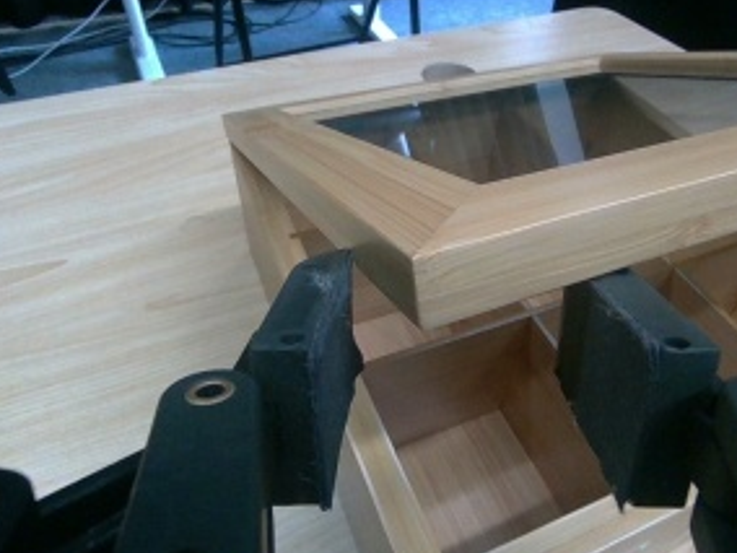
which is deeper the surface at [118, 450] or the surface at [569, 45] the surface at [569, 45]
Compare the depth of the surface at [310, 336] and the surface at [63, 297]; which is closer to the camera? the surface at [310, 336]
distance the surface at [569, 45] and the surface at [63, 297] 19.0 in
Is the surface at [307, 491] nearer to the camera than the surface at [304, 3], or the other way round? the surface at [307, 491]
